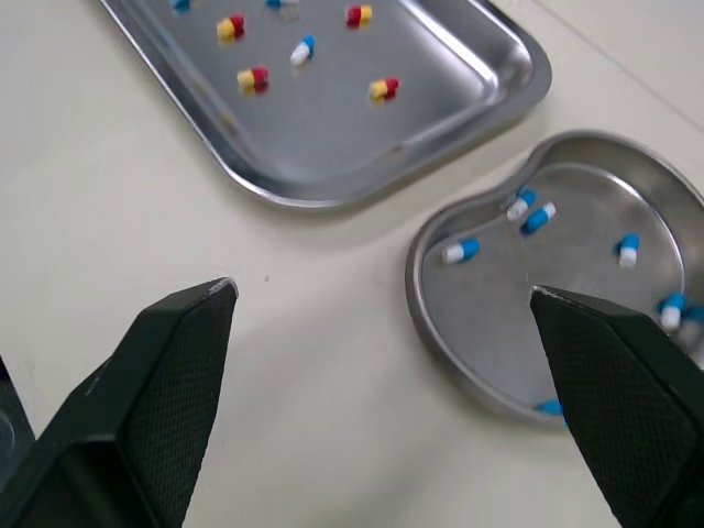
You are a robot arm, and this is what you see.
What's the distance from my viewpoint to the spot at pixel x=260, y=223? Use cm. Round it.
approx. 20cm
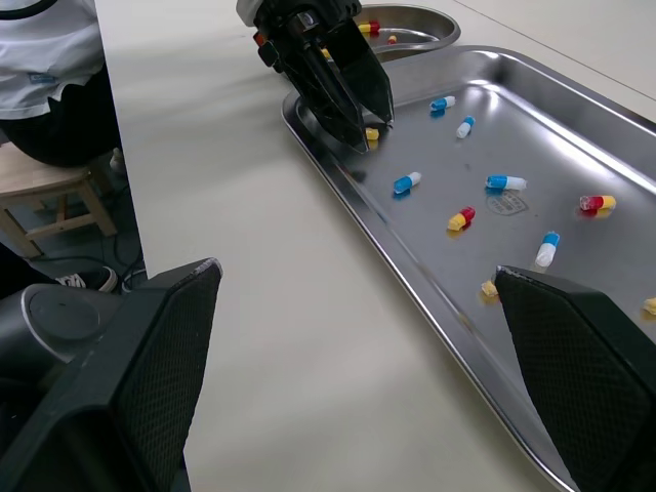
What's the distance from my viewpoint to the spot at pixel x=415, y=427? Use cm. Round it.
approx. 16cm
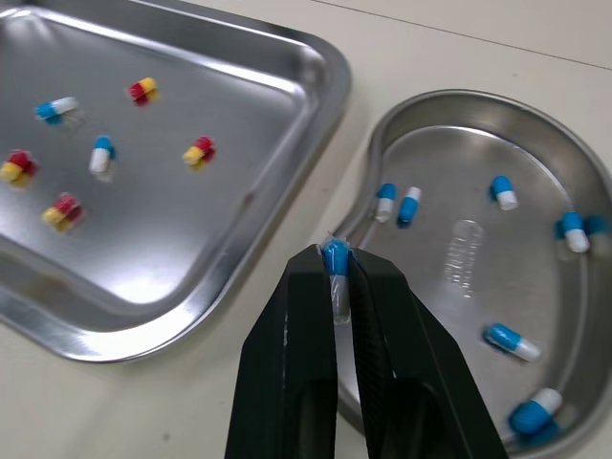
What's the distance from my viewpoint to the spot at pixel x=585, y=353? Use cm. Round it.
approx. 14cm
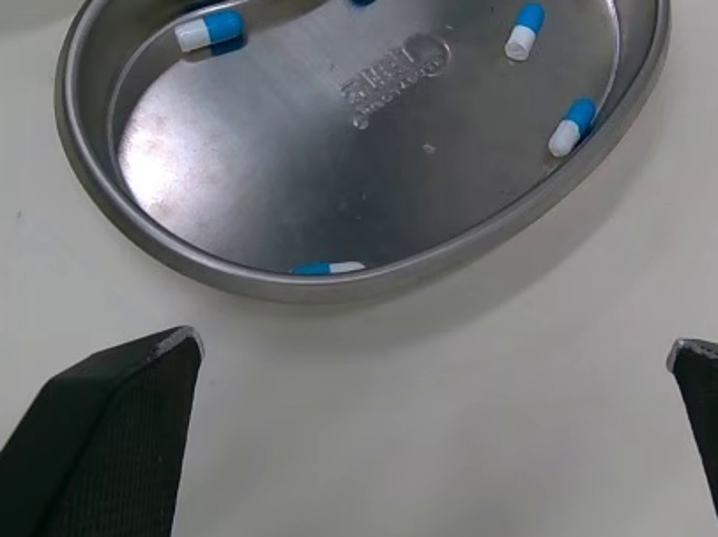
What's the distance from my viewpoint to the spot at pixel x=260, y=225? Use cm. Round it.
approx. 18cm
